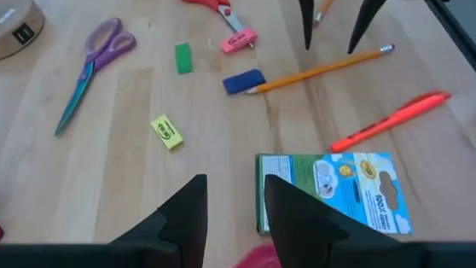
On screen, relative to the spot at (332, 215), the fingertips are higher.
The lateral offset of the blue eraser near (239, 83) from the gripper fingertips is 22 millimeters to the right.
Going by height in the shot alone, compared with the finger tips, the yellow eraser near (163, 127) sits higher.
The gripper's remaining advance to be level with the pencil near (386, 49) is 251 millimeters.
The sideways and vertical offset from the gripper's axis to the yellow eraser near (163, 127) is 66 millimeters to the left and 39 millimeters down.
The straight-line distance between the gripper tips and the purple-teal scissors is 368 millimeters.
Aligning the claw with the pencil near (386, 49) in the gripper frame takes 199 millimeters to the right and 46 millimeters up.
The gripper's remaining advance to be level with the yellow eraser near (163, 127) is 204 millimeters.
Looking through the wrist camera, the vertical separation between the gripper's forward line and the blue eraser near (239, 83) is 6 millimeters up.
